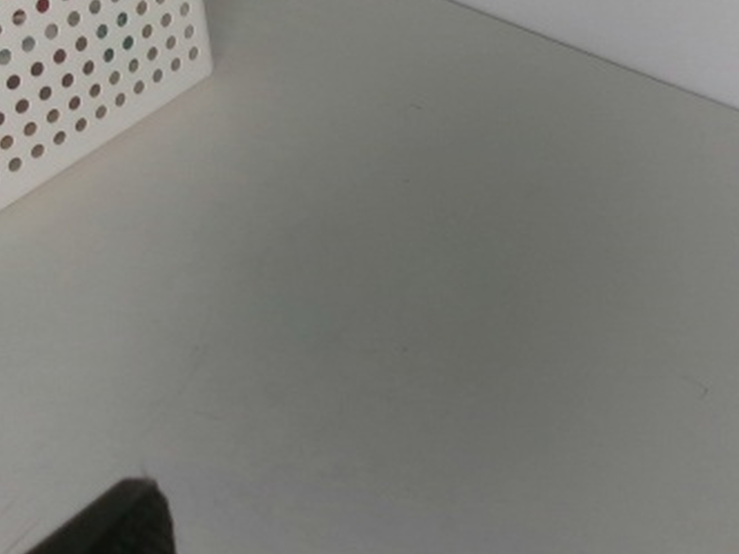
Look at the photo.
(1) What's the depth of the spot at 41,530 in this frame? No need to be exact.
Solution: The spot at 41,530 lies at roughly 44cm from the camera.
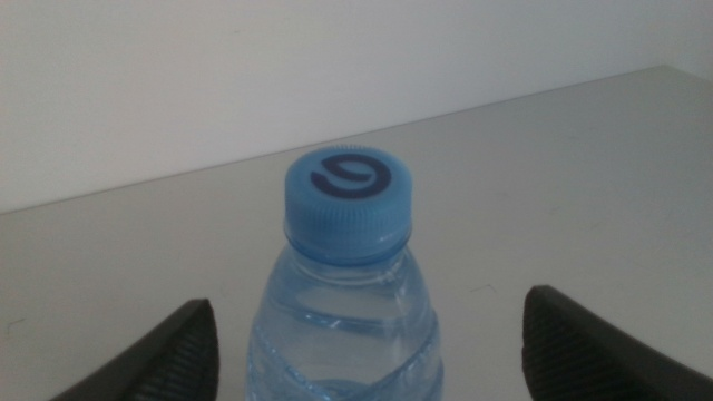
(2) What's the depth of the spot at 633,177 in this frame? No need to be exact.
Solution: The spot at 633,177 lies at roughly 43cm from the camera.
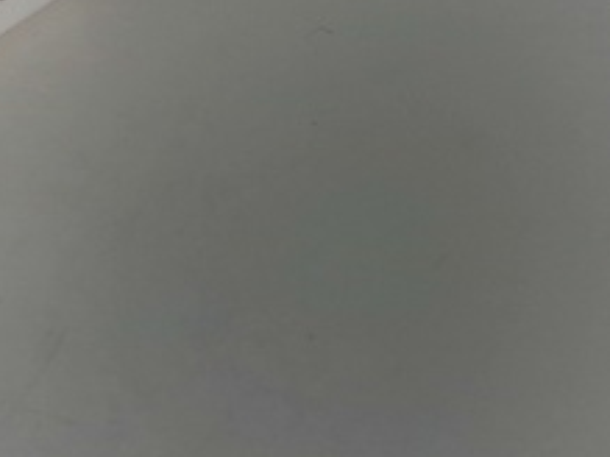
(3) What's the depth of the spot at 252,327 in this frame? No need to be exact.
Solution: The spot at 252,327 lies at roughly 50cm from the camera.
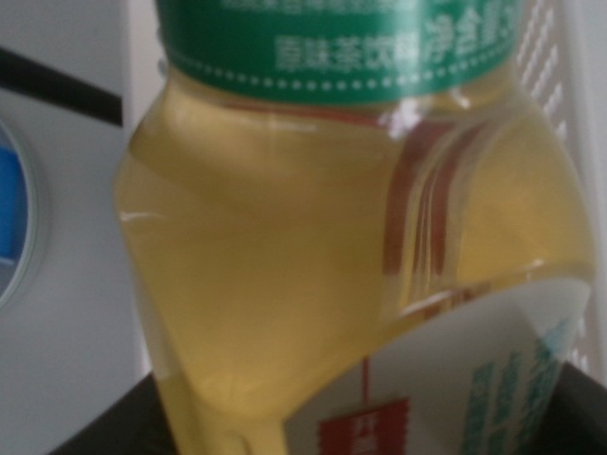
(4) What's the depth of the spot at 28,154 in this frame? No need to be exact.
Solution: The spot at 28,154 lies at roughly 41cm from the camera.
